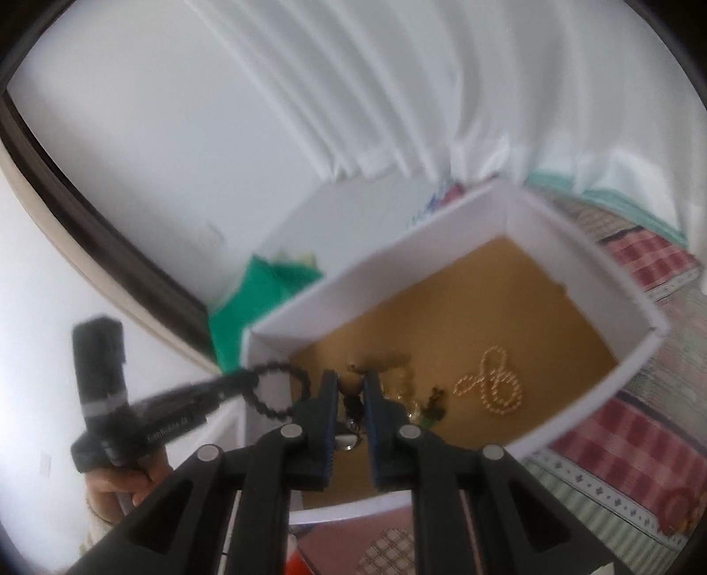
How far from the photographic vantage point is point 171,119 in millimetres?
576

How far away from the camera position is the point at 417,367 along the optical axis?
0.343 metres

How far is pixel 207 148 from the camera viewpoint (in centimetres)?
69.1

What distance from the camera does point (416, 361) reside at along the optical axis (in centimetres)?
34.8

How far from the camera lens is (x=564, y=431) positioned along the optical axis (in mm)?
136

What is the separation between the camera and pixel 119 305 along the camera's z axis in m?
0.592

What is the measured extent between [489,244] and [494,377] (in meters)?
0.218

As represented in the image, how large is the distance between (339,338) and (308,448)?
1.213 feet

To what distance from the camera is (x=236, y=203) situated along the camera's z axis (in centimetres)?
82.5

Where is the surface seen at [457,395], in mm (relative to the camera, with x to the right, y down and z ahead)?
(128, 106, 291)

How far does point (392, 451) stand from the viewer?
7.3 centimetres

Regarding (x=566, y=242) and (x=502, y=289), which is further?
(x=502, y=289)

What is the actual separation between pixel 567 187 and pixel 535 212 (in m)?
0.208

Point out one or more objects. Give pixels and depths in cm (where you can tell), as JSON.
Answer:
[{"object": "box", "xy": [398, 274], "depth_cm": 40.5}, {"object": "black bracelet", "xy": [279, 389]}, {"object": "gold chain", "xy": [495, 385]}]

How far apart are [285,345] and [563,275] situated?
1.462ft

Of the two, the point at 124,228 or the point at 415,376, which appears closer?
the point at 415,376

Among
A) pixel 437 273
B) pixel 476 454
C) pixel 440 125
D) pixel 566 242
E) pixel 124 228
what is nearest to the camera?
pixel 476 454

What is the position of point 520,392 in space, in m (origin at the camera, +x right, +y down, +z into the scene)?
(0.190, 0.096, 0.246)
